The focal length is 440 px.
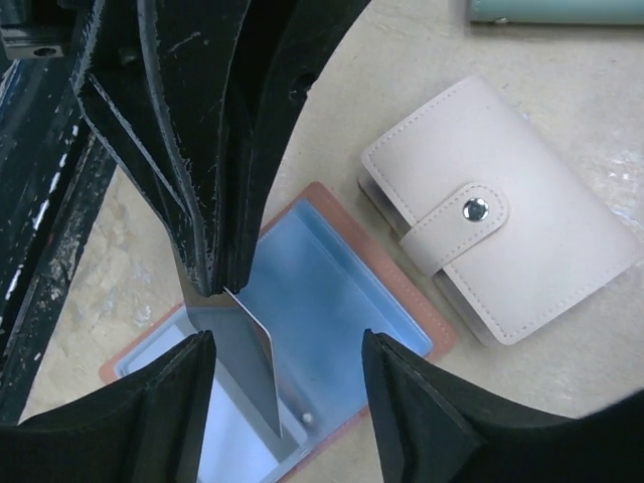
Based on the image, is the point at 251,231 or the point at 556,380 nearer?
the point at 251,231

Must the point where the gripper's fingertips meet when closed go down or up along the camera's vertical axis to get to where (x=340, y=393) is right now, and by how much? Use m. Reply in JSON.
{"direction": "down", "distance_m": 0.033}

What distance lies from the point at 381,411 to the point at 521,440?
5.7 cm

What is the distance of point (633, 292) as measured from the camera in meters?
0.20

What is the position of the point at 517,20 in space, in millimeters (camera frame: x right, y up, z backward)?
(97, 110, -223)

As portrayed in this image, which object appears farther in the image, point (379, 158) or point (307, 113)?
point (307, 113)

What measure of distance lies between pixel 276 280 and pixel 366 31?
147 mm

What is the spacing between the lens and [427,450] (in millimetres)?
67

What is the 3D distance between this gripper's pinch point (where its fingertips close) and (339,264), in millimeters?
76

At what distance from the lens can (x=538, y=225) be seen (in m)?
0.18

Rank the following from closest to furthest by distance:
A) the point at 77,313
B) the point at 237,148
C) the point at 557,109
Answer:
the point at 237,148 → the point at 557,109 → the point at 77,313

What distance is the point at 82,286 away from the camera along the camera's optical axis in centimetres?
24.9

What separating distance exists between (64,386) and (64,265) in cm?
7.2

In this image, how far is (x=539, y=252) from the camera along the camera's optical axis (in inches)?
7.20

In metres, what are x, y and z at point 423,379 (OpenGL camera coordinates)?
(0.022, -0.030, -0.095)

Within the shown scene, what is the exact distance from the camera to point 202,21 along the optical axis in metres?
0.08

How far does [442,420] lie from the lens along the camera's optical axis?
71 millimetres

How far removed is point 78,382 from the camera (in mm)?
238

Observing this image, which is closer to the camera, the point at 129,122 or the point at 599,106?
the point at 129,122

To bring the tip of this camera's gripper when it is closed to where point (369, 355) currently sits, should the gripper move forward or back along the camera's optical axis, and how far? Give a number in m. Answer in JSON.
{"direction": "back", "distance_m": 0.024}

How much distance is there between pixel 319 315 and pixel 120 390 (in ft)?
0.43

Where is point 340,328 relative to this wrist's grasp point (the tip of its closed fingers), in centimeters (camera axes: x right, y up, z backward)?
(2.0, -0.4, -6.3)

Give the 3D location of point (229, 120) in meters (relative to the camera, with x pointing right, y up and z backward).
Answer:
(-0.024, 0.031, -0.112)

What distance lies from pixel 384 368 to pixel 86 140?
0.25 m

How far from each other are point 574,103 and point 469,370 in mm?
139

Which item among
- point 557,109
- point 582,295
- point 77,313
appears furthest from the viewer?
point 77,313

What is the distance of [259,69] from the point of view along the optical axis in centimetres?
10.3
